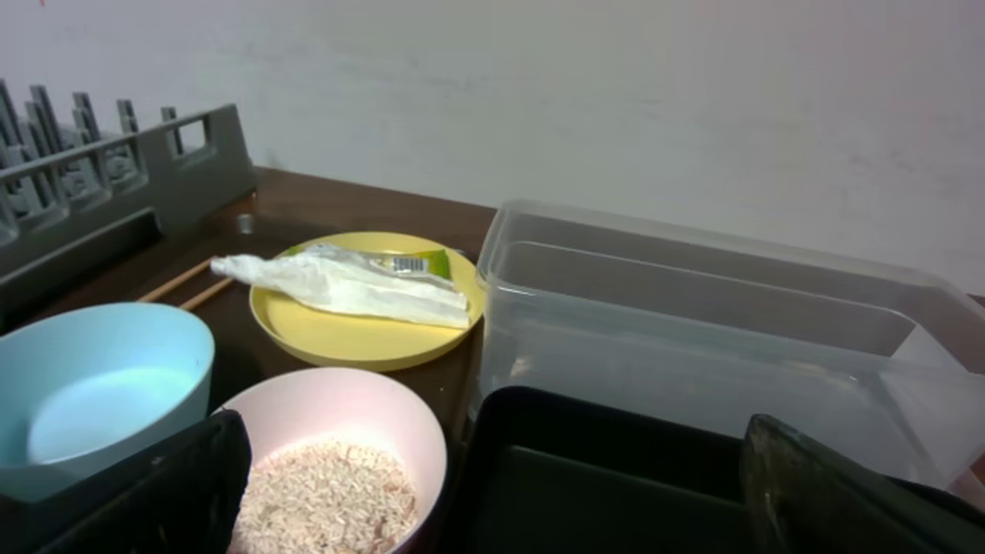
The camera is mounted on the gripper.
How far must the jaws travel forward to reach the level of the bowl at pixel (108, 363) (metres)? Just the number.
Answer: 0.183
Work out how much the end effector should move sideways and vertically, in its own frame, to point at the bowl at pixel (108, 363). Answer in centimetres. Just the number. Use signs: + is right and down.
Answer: -23.7, 10.7
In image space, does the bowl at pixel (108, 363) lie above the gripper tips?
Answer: yes
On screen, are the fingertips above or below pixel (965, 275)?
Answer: below
